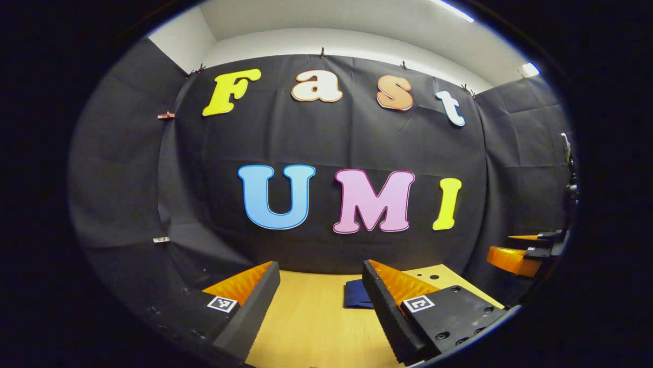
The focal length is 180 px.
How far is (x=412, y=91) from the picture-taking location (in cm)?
74.5

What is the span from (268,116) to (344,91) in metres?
0.408

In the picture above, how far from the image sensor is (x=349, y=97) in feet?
2.443

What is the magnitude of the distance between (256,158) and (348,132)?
1.442 feet

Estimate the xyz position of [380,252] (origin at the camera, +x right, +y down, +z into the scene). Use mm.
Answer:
(271, 386, 762)

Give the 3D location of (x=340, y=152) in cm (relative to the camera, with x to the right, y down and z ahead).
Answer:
(6.1, -15.7, 73.5)

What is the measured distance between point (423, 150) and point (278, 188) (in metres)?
0.723

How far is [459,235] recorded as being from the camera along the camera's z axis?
740 mm

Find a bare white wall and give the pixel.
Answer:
[355,40]

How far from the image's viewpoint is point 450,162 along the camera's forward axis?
0.734 metres

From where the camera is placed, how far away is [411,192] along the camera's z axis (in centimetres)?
73.6

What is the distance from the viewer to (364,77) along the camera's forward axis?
0.764 metres

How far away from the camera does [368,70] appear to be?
29.87 inches

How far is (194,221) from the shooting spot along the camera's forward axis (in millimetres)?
720

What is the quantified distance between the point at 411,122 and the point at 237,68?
3.598 feet
